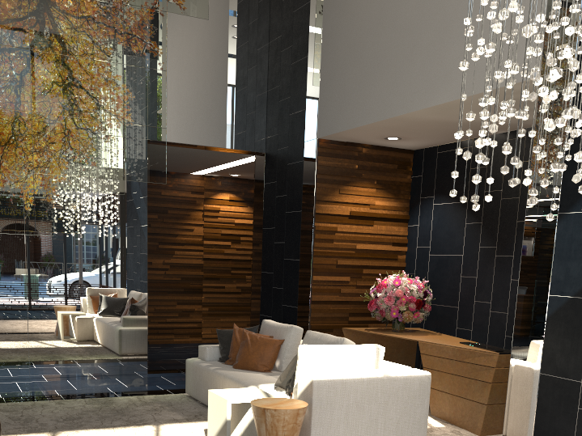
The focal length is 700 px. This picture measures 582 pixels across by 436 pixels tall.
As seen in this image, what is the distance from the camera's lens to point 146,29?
7.82 m

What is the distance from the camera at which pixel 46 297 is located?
806 cm

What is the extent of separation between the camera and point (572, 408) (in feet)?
15.2

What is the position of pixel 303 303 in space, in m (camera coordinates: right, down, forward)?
(0.14, 0.99, 8.22)

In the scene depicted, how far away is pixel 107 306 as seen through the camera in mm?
8372

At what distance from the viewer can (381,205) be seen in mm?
8535

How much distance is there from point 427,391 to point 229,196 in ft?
25.0

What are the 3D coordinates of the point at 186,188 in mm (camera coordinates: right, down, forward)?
(-1715, -464, 11939)

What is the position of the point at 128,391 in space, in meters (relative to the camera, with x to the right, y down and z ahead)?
(-1.77, 1.84, 7.35)

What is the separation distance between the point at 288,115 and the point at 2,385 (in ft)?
14.9

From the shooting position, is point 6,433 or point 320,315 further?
point 320,315

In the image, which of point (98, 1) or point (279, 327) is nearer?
point (279, 327)

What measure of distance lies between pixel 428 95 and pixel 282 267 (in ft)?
10.1

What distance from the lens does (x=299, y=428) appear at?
4.52 metres

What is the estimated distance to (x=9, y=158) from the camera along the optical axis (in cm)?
713

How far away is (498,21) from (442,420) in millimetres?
4151

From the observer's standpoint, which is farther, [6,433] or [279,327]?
[279,327]

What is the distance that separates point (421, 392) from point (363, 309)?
325 cm

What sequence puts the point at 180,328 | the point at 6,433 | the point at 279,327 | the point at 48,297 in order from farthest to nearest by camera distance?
the point at 180,328 > the point at 48,297 > the point at 279,327 > the point at 6,433

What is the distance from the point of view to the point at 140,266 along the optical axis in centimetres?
858

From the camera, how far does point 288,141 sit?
8817 mm

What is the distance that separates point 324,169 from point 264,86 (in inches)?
69.5

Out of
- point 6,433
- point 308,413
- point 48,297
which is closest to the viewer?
point 308,413
